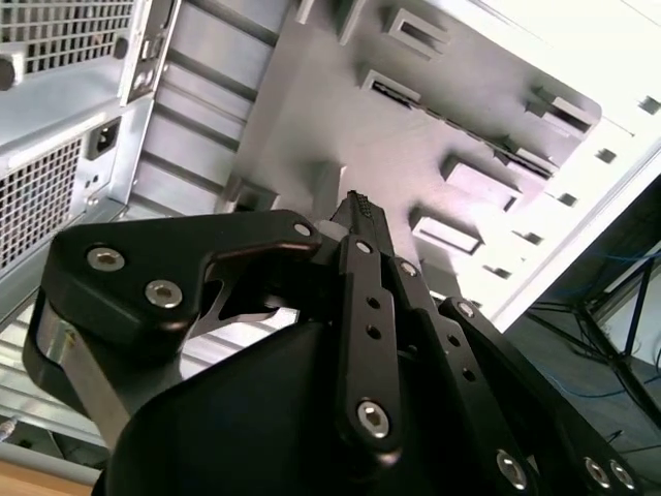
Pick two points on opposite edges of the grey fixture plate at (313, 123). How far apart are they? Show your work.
Real size ≈ 20.0 cm
Edge pixels: (268, 69), (542, 182)
Apparent size = √((542 - 268)² + (182 - 69)²) = 296 px
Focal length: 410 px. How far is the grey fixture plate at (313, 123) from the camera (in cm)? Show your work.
Depth = focal length × real size / apparent size = 410 × 20.0 / 296 = 27.7 cm
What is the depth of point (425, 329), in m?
0.10
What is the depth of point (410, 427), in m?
0.08
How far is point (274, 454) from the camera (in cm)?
6.1
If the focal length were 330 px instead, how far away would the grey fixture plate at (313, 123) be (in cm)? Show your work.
Depth = focal length × real size / apparent size = 330 × 20.0 / 296 = 22.3 cm
